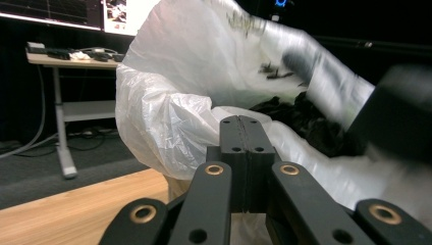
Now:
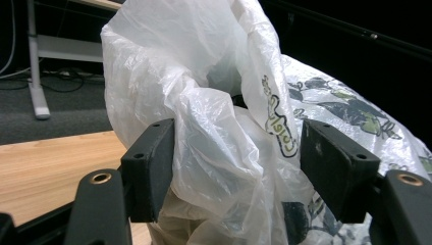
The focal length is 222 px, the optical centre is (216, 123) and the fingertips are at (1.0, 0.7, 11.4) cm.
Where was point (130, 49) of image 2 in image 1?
[133, 74]
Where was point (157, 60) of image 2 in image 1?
[151, 79]
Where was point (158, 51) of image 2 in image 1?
[155, 74]
